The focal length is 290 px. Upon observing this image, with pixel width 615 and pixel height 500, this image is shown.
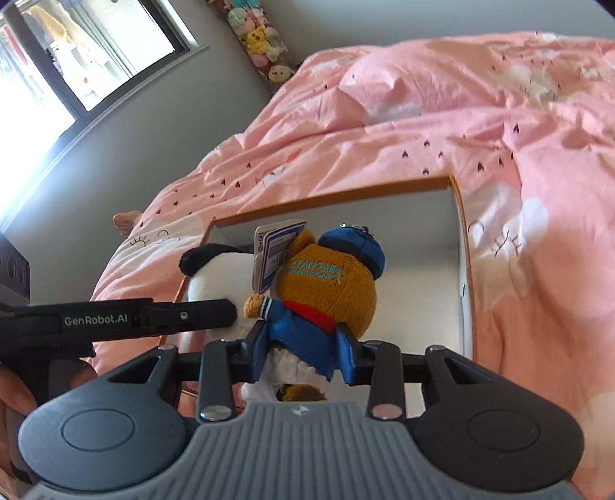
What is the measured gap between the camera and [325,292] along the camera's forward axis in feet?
0.41

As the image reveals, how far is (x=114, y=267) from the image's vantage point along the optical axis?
18.06 inches

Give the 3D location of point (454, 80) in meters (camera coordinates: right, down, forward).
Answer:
(0.279, -0.323, 0.432)

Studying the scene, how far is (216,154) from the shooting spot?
2.261ft

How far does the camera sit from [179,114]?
1.39 m

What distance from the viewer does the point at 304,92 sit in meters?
0.79

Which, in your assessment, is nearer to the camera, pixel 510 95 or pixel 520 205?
pixel 520 205

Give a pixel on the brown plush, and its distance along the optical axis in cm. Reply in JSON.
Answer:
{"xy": [327, 293], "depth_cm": 12.3}

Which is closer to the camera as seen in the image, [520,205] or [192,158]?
[520,205]

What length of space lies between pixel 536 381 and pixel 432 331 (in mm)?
126

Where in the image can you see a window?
[75,56]

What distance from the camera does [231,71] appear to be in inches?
63.99

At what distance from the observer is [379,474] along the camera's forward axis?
0.120 feet

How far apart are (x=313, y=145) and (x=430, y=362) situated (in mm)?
561

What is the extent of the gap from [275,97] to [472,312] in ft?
2.95

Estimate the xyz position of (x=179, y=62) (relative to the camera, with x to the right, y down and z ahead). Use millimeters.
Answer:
(-741, -1111, 1324)

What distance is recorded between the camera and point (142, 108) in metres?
1.21

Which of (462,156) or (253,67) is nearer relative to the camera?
(462,156)

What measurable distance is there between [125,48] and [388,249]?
74.65 inches
